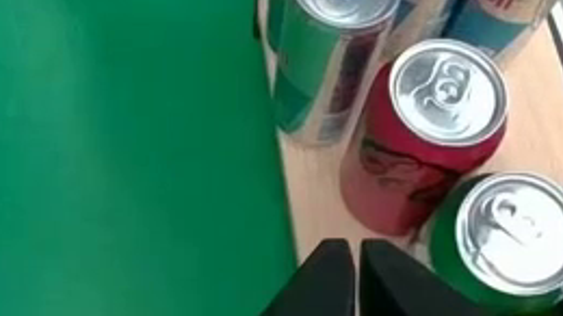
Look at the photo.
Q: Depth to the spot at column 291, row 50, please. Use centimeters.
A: About 35.1 cm.
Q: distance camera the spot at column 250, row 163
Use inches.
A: About 18.6 in.
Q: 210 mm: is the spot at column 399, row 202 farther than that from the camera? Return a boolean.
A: True
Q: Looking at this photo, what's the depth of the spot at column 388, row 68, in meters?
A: About 0.316 m.
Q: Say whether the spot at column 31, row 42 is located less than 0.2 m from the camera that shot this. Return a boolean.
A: False
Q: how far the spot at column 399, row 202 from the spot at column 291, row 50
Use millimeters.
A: About 93 mm.
